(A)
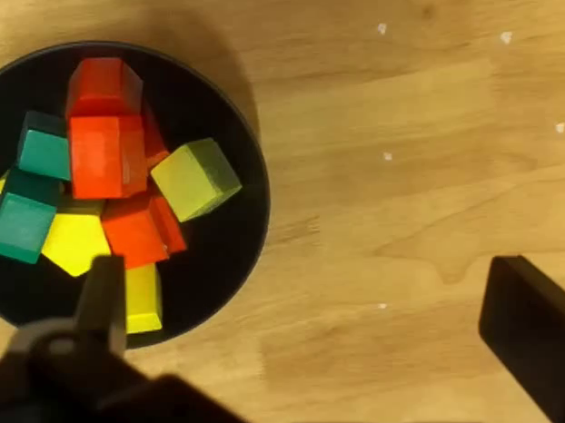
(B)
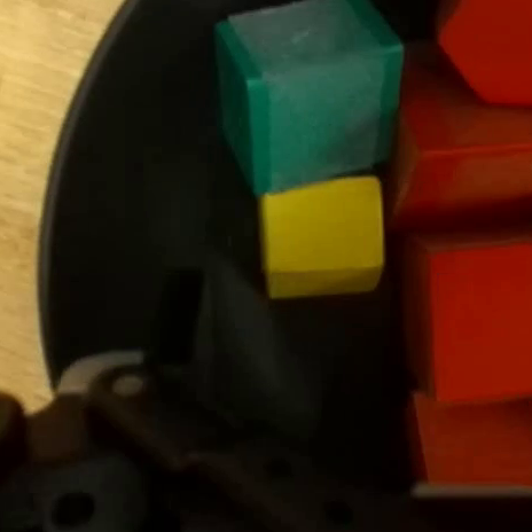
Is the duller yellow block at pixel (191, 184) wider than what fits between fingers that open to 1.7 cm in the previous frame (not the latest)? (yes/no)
yes

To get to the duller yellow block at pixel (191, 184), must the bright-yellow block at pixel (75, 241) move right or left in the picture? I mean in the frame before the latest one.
right

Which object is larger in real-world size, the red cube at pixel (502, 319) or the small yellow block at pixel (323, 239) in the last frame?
red cube

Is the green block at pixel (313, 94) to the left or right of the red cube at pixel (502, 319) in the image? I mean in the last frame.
left

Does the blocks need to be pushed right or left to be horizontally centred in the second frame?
left

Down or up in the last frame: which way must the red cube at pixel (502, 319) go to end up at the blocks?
up

